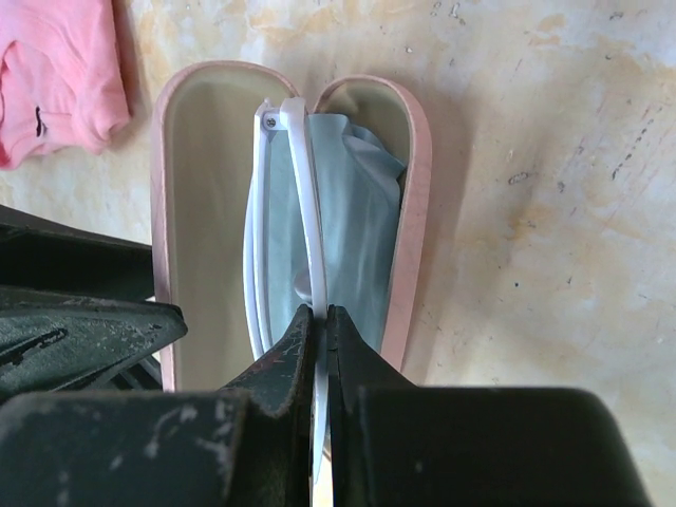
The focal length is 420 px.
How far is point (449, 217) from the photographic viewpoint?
0.153 meters

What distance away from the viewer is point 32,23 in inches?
10.34

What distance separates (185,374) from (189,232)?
0.057 meters

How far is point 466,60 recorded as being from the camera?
136 millimetres

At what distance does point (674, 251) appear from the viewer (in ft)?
0.379

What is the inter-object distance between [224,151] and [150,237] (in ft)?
0.541

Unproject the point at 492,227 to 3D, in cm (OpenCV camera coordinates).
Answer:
(5.4, -1.0, 14.4)

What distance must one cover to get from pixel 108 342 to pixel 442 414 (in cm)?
13.1

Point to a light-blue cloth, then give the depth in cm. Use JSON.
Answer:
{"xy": [359, 232], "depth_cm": 14.9}

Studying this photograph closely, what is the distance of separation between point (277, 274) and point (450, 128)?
7.9 cm

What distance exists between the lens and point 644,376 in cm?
12.7

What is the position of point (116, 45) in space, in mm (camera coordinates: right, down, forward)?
(-135, -129, 250)

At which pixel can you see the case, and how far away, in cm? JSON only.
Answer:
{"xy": [409, 211], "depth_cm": 13.4}

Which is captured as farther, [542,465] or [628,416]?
[628,416]

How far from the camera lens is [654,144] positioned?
113mm

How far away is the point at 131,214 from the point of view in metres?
0.290

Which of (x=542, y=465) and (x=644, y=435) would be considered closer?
(x=542, y=465)

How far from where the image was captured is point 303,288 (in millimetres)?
136

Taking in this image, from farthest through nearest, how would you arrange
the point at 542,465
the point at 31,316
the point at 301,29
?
the point at 301,29 → the point at 31,316 → the point at 542,465
